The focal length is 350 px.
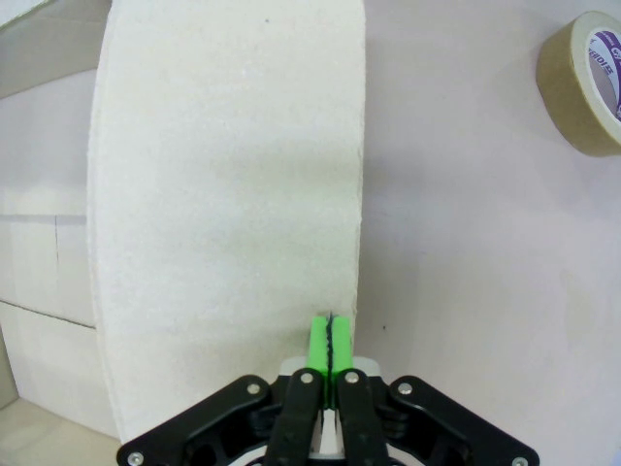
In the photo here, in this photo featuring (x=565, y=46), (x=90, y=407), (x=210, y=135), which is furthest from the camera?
(x=90, y=407)

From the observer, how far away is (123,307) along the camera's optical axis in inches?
5.72

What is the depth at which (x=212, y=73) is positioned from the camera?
5.15 inches

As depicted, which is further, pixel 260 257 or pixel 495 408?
pixel 495 408

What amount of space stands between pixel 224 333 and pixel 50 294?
240mm

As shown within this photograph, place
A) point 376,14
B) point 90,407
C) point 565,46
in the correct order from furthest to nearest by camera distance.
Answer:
1. point 90,407
2. point 376,14
3. point 565,46

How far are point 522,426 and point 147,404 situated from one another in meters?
0.300

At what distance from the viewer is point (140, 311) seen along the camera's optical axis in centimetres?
14.5

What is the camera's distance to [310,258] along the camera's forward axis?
14.0cm

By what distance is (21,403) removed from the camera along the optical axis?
293 mm

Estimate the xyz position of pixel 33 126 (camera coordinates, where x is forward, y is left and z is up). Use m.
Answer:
(0.258, 0.262, 0.114)

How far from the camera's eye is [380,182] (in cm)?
23.7

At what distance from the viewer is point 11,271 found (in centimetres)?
27.7

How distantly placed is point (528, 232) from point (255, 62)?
0.223m

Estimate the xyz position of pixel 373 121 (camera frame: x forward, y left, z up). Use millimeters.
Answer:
(233, -49, 85)

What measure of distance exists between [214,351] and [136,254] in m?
0.055

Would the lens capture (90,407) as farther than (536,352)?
Yes

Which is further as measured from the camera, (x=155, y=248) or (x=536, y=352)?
(x=536, y=352)

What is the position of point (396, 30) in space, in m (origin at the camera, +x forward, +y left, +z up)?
(0.223, -0.070, 0.159)

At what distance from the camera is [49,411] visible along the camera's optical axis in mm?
290

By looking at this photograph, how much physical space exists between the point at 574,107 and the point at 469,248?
13.1 centimetres

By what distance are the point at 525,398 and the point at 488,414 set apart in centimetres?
3.7

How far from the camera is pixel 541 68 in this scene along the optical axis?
7.97 inches
